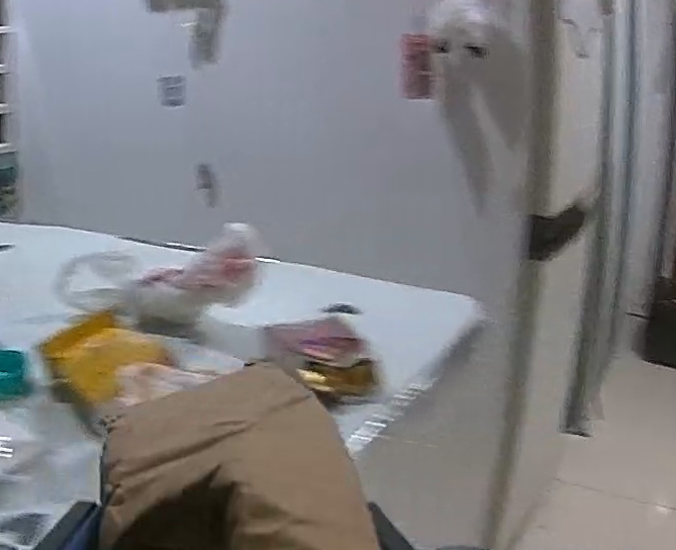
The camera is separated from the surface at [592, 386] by 1.95 m.
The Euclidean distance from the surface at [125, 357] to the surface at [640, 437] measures 1.82 m.
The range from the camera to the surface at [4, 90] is 1.55 m.
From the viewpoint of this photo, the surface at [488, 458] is 1.26 m away.
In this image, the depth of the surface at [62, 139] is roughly 1.54 m.
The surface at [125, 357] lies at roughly 0.41 m from the camera.
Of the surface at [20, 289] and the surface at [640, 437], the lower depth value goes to the surface at [20, 289].
